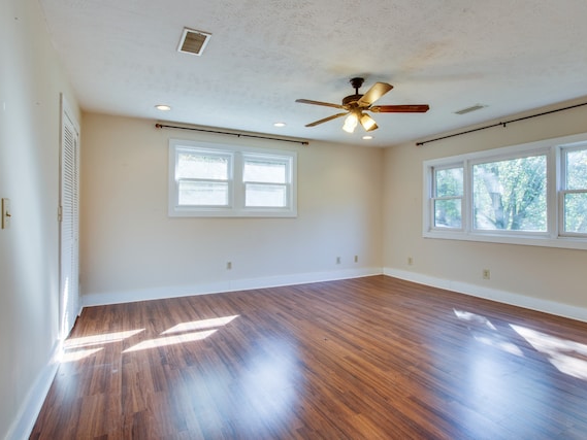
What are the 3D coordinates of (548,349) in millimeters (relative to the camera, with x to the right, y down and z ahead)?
(2239, 1142, 2975)

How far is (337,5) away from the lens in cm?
212

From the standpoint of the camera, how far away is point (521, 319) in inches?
149

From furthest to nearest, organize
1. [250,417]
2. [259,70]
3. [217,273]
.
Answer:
[217,273] > [259,70] > [250,417]

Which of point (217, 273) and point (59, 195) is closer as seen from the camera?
point (59, 195)

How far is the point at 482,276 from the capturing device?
4.78m

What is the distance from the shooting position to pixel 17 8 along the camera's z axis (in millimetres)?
1779

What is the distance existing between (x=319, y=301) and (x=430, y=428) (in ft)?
8.85

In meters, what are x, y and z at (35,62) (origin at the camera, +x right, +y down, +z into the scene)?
(-1.63, -1.00, 2.14)

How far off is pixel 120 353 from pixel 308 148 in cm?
412

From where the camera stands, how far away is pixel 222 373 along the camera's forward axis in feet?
8.35

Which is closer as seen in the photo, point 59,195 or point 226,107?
point 59,195

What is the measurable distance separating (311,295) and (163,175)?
267cm

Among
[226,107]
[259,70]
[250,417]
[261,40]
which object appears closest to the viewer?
[250,417]

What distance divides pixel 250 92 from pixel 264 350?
257 cm

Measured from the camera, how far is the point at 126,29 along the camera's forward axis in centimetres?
240

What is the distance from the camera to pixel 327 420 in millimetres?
1984

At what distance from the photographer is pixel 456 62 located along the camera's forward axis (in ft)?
9.39

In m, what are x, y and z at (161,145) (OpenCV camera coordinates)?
(-1.82, -1.02, 4.67)

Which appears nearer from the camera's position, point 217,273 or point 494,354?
point 494,354

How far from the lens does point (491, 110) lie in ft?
13.7

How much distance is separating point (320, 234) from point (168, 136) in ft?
9.47

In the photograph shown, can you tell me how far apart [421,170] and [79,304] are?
5352 mm
